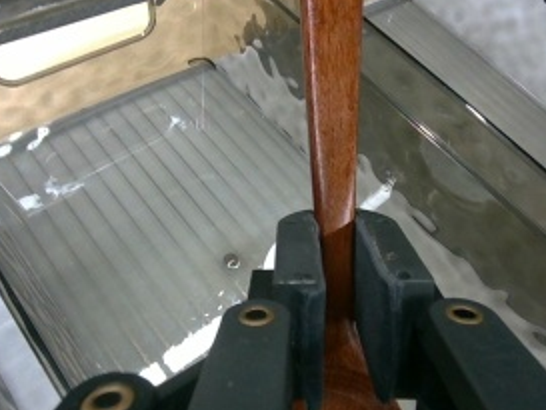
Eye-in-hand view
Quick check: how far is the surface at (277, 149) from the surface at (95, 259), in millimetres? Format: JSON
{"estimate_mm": 115}
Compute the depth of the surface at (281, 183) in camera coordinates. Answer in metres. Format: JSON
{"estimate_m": 0.244}
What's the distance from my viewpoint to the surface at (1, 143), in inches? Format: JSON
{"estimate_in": 9.3}
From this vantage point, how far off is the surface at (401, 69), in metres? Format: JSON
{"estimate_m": 0.195}
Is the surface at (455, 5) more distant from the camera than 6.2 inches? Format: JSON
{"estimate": true}
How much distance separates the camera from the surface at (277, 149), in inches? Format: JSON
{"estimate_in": 10.1}
